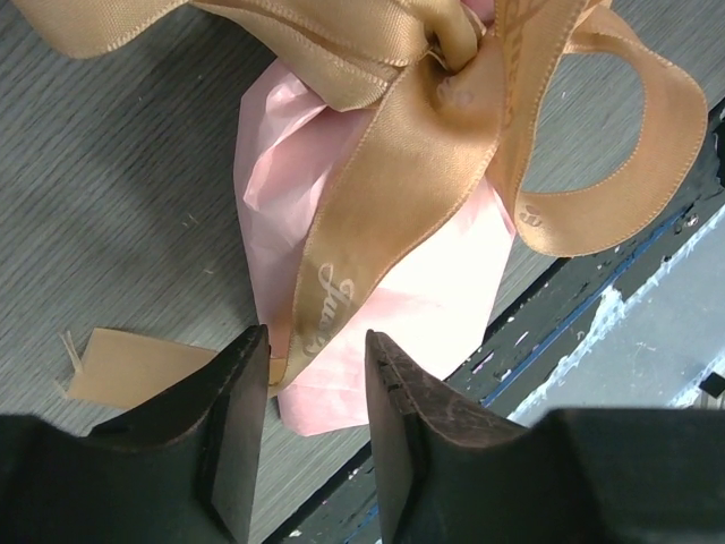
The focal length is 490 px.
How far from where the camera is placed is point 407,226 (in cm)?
11.0

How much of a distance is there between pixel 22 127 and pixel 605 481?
144 mm

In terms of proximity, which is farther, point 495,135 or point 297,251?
point 297,251

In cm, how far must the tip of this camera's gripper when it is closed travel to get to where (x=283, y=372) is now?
1.8

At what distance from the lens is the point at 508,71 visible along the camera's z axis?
0.098 metres

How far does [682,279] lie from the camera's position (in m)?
0.439

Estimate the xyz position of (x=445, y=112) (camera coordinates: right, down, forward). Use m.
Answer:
(0.017, -0.033, 0.103)

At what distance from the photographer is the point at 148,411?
0.078 m

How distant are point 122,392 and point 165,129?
0.100 meters

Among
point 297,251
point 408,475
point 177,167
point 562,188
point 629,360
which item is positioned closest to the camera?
point 408,475

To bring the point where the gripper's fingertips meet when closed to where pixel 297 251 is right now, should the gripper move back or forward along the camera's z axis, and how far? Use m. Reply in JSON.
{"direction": "back", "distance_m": 0.026}

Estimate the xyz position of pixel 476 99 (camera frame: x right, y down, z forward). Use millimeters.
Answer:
(23, -35, 102)

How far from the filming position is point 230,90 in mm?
144

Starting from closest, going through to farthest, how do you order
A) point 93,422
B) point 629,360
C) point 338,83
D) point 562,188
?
point 338,83 < point 93,422 < point 562,188 < point 629,360

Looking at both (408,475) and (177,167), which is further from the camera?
(177,167)

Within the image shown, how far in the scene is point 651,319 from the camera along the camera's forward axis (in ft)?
1.480

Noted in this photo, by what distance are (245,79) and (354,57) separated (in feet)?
0.202

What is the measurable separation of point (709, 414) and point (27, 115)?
14.6cm

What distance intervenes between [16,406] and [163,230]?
0.266 ft

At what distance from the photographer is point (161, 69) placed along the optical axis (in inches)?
5.15

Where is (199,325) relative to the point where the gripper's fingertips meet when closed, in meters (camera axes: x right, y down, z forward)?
(-0.047, 0.002, 0.036)

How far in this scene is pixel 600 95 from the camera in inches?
9.71

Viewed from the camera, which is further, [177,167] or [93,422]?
[93,422]

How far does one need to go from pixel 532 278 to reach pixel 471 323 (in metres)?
0.120

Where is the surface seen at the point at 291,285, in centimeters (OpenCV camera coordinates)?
(-2.0, 0.4, 13.4)

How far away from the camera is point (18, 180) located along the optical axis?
0.125 m

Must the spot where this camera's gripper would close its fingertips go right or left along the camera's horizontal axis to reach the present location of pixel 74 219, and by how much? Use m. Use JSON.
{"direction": "left", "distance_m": 0.070}
